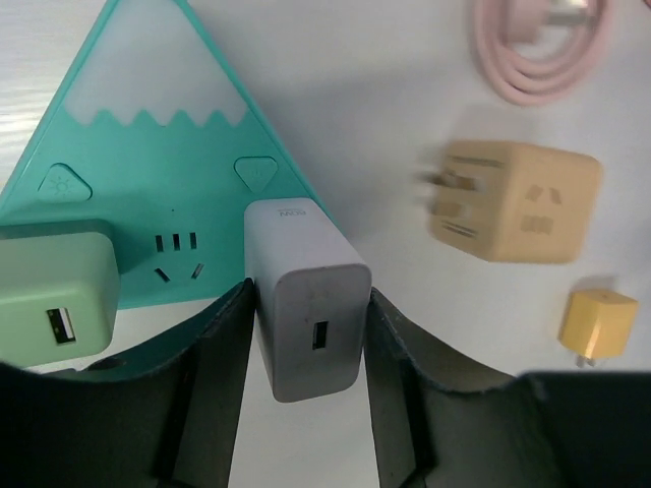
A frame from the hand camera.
- If you set aside whichever of the tan cube adapter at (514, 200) and the white charger is farther from the camera, is the tan cube adapter what remains?
- No
- After a horizontal flip of the picture, would the teal triangular power strip sit further to the right or left than the white charger?
- Right
- Would `dist(the white charger) > dist(the tan cube adapter)` evaluate to true, with dist measured from the camera?
- No
- In standard image coordinates, where y grows downward, which of the teal triangular power strip or the white charger has the larger y value?
- The white charger
- Taking rightward in the camera view as positive, is the sideways position of the teal triangular power strip minus that of the gripper negative or positive?
- Negative
- When shrinking the frame from the right edge only, which survives the crop longest, the tan cube adapter or the white charger?
- The white charger
